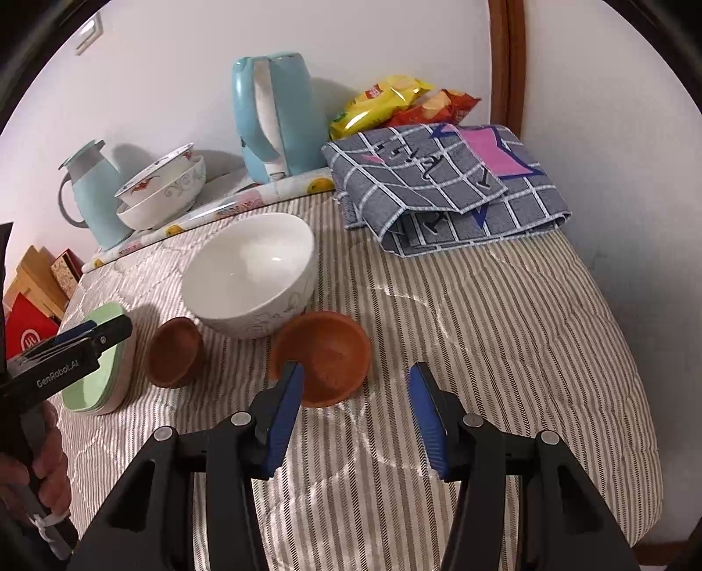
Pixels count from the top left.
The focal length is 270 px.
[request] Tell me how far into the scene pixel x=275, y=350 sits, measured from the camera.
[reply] Maybe 18.3 cm.
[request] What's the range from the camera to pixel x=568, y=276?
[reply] Around 22.1 cm.
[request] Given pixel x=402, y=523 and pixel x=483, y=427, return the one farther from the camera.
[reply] Pixel x=402, y=523 is deeper.
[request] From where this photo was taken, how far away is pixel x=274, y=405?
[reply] Its depth is about 8.2 cm.
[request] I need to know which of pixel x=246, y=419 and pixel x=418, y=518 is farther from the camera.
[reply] It's pixel x=418, y=518.
